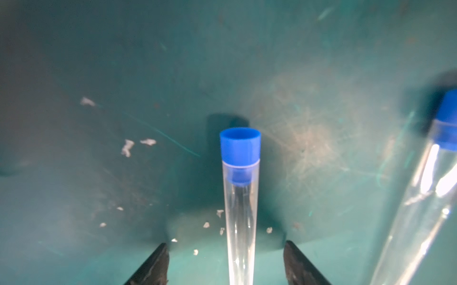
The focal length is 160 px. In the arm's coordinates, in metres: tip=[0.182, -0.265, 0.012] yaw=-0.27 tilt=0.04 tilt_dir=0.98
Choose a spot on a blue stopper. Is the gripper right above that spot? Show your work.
Blue stopper: at (240, 140)
Where the gripper would land: (226, 240)
Offset right in the image ≈ 0.005 m
Offset up in the image ≈ 0.065 m
Image right, in the arm's axes = (cos(yaw), sin(yaw)) = (cos(-0.27), sin(-0.27)) = (0.964, -0.267)
Image up, in the arm's axes = (-sin(yaw), cos(yaw)) = (0.267, 0.964)
Move = offset right · image right + offset up · image up = 0.005 · (0.964, -0.267) + 0.065 · (0.267, 0.964) = (0.022, 0.061) m
Goal = tip + move = (0.182, -0.265) + (0.022, 0.061) = (0.204, -0.204) m
Distance to move = √(0.022² + 0.061²) = 0.065 m
Lined up (within 0.02 m)? 0.065 ≥ 0.02, so no
